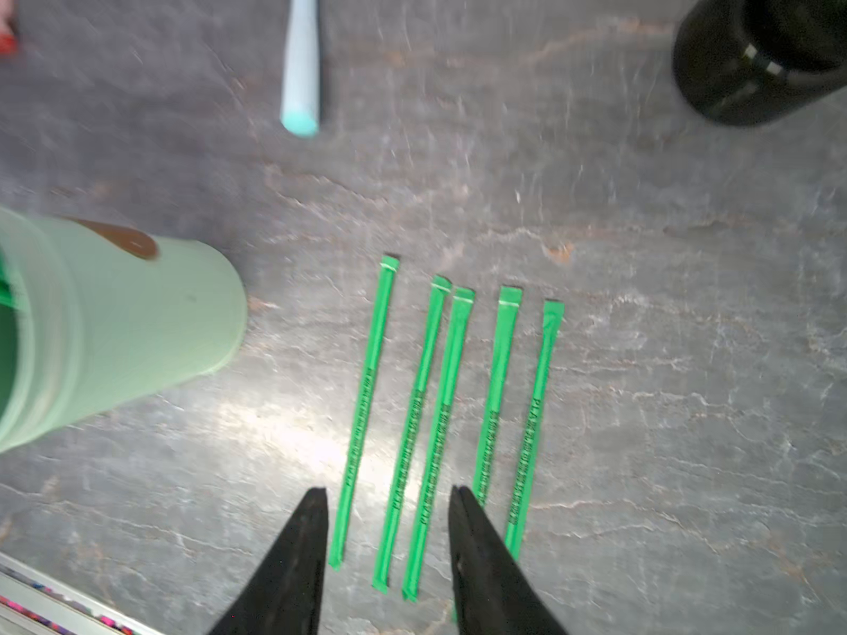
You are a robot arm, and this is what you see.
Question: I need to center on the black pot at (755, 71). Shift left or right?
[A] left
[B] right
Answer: B

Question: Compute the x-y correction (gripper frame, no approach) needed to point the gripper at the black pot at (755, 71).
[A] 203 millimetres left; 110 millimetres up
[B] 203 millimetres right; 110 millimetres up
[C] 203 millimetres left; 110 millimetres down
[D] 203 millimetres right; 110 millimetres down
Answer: B

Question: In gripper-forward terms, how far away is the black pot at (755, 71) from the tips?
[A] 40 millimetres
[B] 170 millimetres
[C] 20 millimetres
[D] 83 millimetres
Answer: B

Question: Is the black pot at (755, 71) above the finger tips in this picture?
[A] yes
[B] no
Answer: A

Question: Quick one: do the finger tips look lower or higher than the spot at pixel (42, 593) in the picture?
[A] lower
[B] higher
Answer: B

